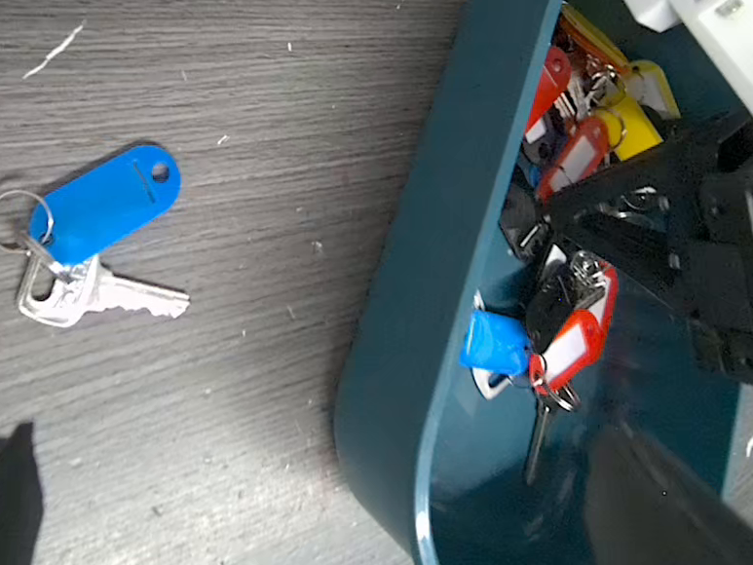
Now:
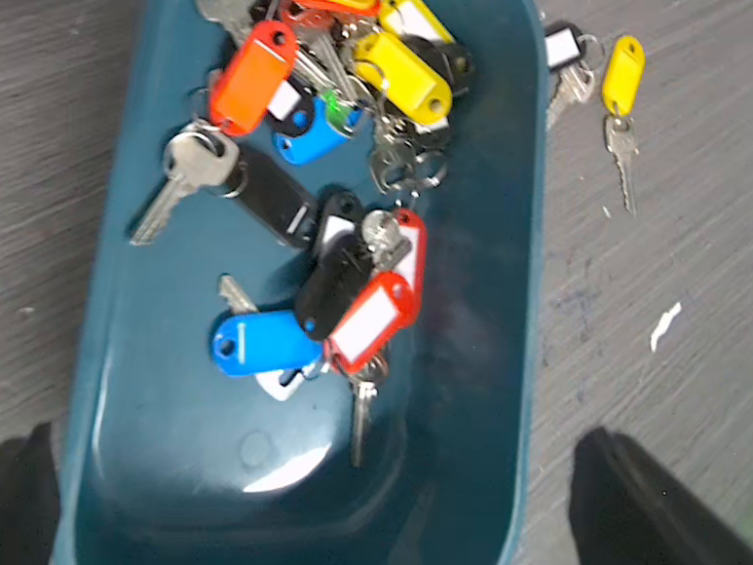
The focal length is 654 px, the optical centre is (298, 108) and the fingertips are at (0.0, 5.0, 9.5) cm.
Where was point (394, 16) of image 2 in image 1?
[635, 80]
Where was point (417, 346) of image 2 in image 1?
[596, 388]
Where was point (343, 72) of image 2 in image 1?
[583, 113]
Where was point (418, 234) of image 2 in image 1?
[610, 284]
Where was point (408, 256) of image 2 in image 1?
[600, 301]
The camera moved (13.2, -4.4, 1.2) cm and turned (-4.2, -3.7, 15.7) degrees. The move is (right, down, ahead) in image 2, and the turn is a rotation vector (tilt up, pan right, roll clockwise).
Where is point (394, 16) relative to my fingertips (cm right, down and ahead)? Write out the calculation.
Match in image 1: (635, 80)
Lens distortion: small
Without the rotation = (635, 80) rotated by (4.2, 3.7, -15.7) degrees = (666, -70)
Shift in x = 666 − 394 = 272 px
Pixels from centre = 666 − 298 = 368 px
Depth = (focal length × move right − pixels from centre × move ahead) / shift = (654 × 13.2 − 368 × 1.2) / 272 = (8632.8 − 441.6) / 272 = 8191.2 / 272 = 30.1 cm
Right of the camera ≈ 4.4 cm
Down from the camera ≈ -4.0 cm
Offset = (right, down, depth) − fingertips = (4.4, -4.0, 30.1) − (0.0, 5.0, 9.5) = (4.4, -9.0, 20.6) cm
If I closed now, would that point be between the fingertips? no
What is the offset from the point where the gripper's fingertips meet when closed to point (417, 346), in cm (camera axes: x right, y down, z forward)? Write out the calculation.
Match in image 1: (596, 388)
Lens distortion: small
Without the rotation = (596, 388) rotated by (4.2, 3.7, -15.7) degrees = (700, 246)
Shift in x = 700 − 417 = 283 px
Pixels from centre = 700 − 298 = 402 px
Depth = (focal length × move right − pixels from centre × move ahead) / shift = (654 × 13.2 − 402 × 1.2) / 283 = (8632.8 − 482.4) / 283 = 8150.4 / 283 = 28.8 cm
Right of the camera ≈ 5.2 cm
Down from the camera ≈ 9.8 cm
Offset = (right, down, depth) − fingertips = (5.2, 9.8, 28.8) − (0.0, 5.0, 9.5) = (5.2, 4.8, 19.3) cm
If I closed now, would that point be between the fingertips? no
